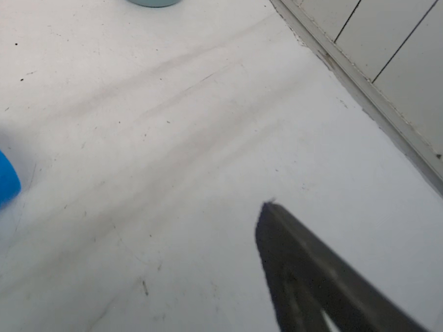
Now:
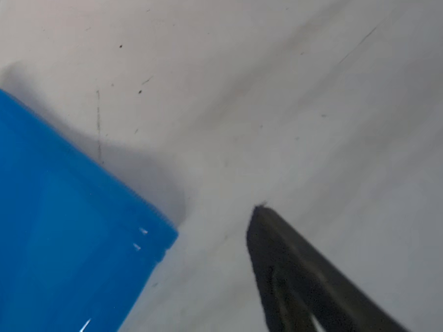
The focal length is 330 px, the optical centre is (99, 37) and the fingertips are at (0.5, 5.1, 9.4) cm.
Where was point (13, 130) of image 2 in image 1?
out of view
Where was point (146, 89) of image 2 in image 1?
[28, 79]
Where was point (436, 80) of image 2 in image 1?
[245, 113]
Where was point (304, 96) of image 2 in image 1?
[157, 107]
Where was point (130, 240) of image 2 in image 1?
out of view
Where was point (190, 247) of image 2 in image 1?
[27, 214]
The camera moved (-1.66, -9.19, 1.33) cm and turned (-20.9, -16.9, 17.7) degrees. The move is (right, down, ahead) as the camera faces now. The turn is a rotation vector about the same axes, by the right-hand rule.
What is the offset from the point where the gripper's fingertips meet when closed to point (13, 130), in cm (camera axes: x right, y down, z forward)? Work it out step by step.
Same point in image 1: out of view, so can't triangulate
Depth: about 24.3 cm
Right of the camera: about -6.3 cm
Down from the camera: about 6.4 cm
Offset = (right, down, depth) - fingertips = (-6.3, 6.4, 24.3) - (0.5, 5.1, 9.4) = (-6.8, 1.3, 14.9) cm
Is that point where the fingertips would close? no
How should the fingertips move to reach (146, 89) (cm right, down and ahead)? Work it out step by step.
Same point in image 1: (28, 79)
Lens distortion: small
With the camera's turn undone = (28, 79) rotated by (20.9, 16.9, -17.7) degrees = (123, -37)
Disparity in y = -37 - 89 = -126 px
Pixels from centre = -37 - 37 = -74 px
Depth = (focal length * move down - pixels from centre * move ahead) / disparity = (330 * (-9.19) - (-74) * 1.33) / (-126) = (-3032.7 - (-98.42)) / (-126) = -2934.28 / (-126) = 23.3 cm
Right of the camera: about 3.3 cm
Down from the camera: about 3.4 cm
Offset = (right, down, depth) - fingertips = (3.3, 3.4, 23.3) - (0.5, 5.1, 9.4) = (2.8, -1.7, 13.9) cm
Is that point where the fingertips would close? no
